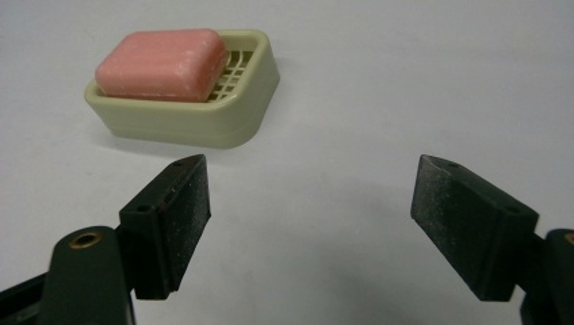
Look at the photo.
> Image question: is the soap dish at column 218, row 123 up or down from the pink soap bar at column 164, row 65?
down
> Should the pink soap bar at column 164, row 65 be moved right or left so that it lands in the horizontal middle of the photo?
right
